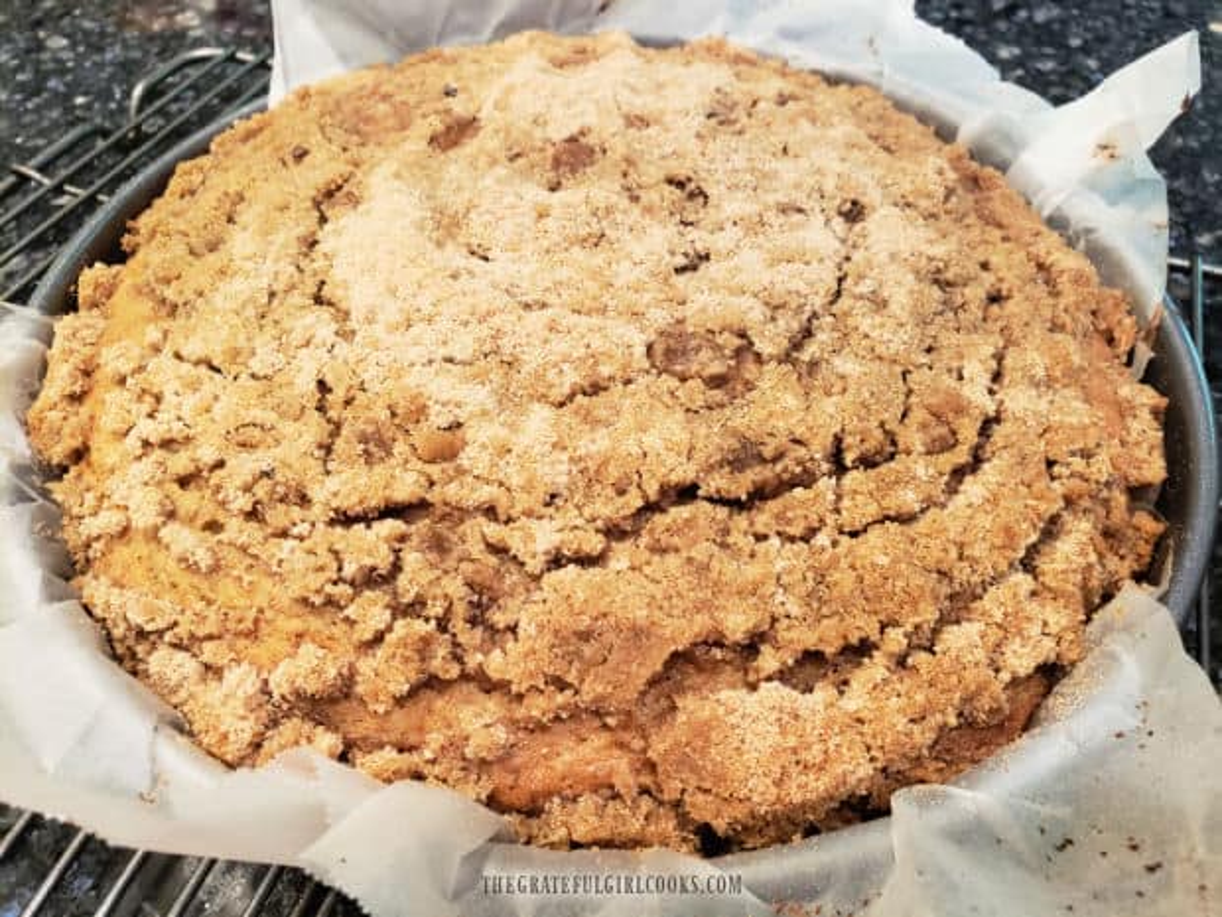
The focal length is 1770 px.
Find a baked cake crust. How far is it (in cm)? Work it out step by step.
Position in the image: (604, 444)
Endpoints: (36, 405), (1163, 476)
Size in the image = √((1163 − 36)² + (476 − 405)²) = 1129 px
True size ≈ 21.5 cm
Distance = focal length × true size ÷ size in the image = 1770 × 21.5 ÷ 1129 = 33.7 cm
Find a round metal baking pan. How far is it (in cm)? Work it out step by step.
Position in the image: (1163, 369)
Endpoints: (89, 221), (1213, 468)
Size in the image = √((1213 − 89)² + (468 − 221)²) = 1151 px
True size ≈ 23.8 cm
Distance = focal length × true size ÷ size in the image = 1770 × 23.8 ÷ 1151 = 36.6 cm
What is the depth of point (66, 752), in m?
0.310
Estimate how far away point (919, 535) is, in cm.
32.7
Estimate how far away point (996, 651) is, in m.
0.321
